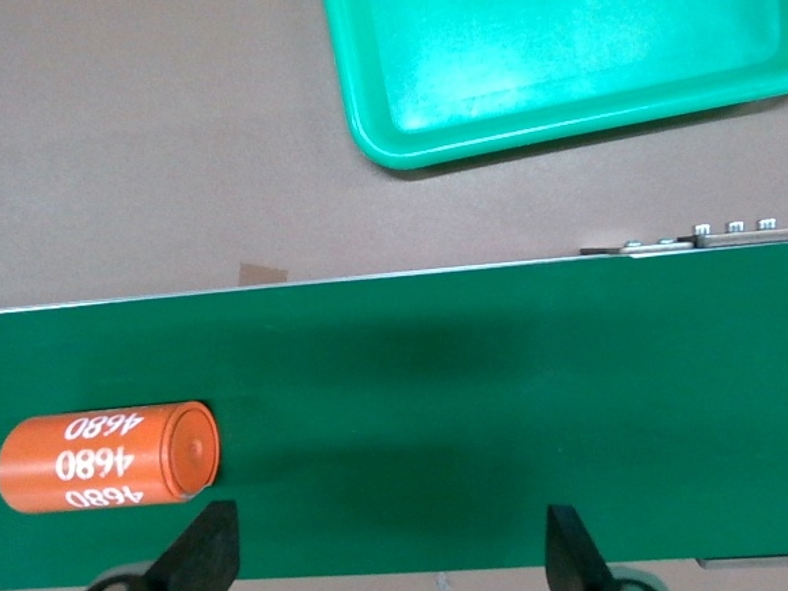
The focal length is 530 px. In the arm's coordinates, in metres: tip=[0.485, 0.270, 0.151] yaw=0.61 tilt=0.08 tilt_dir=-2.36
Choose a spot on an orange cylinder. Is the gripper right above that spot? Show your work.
Orange cylinder: at (143, 454)
Spot straight below the gripper: (420, 428)
Error right in the image ~ -0.113 m
Error up in the image ~ 0.001 m
Image right, in the arm's axes = (cos(yaw), sin(yaw)) = (cos(0.61), sin(0.61)) = (0.820, 0.573)
Image up, in the arm's axes = (-sin(yaw), cos(yaw)) = (-0.573, 0.820)
Move = error right * image right + error up * image up = -0.113 * (0.820, 0.573) + 0.001 * (-0.573, 0.820) = (-0.093, -0.064) m
Target = tip + move = (0.485, 0.270) + (-0.093, -0.064) = (0.392, 0.206) m
Length of the move = sqrt((-0.093)**2 + (-0.064)**2) = 0.113 m
Lined up (within 0.02 m)? 0.113 >= 0.02, so no
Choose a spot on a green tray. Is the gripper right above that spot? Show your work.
Green tray: at (450, 79)
Spot straight below the gripper: (420, 428)
Error right in the image ~ 0.014 m
Error up in the image ~ 0.178 m
Image right, in the arm's axes = (cos(yaw), sin(yaw)) = (cos(0.61), sin(0.61)) = (0.820, 0.573)
Image up, in the arm's axes = (-sin(yaw), cos(yaw)) = (-0.573, 0.820)
Move = error right * image right + error up * image up = 0.014 * (0.820, 0.573) + 0.178 * (-0.573, 0.820) = (-0.091, 0.154) m
Target = tip + move = (0.485, 0.270) + (-0.091, 0.154) = (0.394, 0.424) m
Length of the move = sqrt((-0.091)**2 + 0.154**2) = 0.179 m
Lined up (within 0.02 m)? 0.179 >= 0.02, so no
